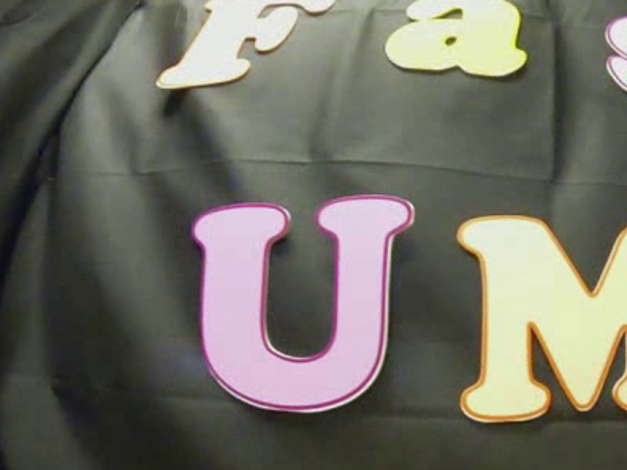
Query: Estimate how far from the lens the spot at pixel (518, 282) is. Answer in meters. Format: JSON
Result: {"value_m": 0.594}
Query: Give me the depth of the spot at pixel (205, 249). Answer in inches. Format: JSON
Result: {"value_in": 28.9}
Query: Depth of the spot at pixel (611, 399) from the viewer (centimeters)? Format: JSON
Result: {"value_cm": 51.3}
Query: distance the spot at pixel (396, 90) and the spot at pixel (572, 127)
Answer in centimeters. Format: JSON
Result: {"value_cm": 27.3}
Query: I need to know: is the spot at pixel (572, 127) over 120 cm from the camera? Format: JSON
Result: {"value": false}
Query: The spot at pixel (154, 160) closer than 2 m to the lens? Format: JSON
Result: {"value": true}
